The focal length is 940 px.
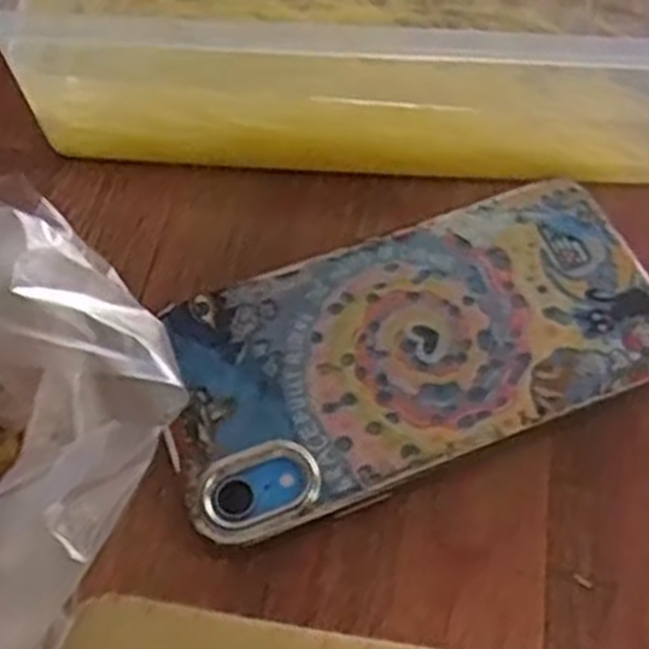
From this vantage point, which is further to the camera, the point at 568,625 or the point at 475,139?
the point at 475,139

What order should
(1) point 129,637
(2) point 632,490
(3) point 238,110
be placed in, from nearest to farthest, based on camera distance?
(1) point 129,637 < (2) point 632,490 < (3) point 238,110

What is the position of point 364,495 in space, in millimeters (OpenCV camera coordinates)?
(11, 46, 256)

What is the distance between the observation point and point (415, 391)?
0.883 ft

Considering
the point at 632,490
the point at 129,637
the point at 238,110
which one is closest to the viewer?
the point at 129,637

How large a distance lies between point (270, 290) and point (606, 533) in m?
0.118

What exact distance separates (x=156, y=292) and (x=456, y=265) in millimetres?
97

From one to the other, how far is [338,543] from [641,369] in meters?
0.100

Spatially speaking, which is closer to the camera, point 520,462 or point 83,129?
point 520,462

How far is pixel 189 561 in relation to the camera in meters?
0.257

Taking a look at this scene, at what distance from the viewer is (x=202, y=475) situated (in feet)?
0.844

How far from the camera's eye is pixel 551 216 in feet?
0.975

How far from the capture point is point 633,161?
0.304 meters

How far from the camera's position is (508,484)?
267mm

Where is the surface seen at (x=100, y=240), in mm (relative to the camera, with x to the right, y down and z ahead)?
(-74, -28, 312)

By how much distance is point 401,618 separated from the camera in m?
0.247

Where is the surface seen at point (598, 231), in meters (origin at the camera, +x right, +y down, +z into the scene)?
(0.087, -0.030, 0.294)

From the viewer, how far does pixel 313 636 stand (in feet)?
0.787

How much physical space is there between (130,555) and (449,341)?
0.106 m

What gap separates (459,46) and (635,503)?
0.136m

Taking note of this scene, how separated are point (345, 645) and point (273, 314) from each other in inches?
3.75

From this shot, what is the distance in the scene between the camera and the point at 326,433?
0.263 m

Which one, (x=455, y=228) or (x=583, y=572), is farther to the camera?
(x=455, y=228)
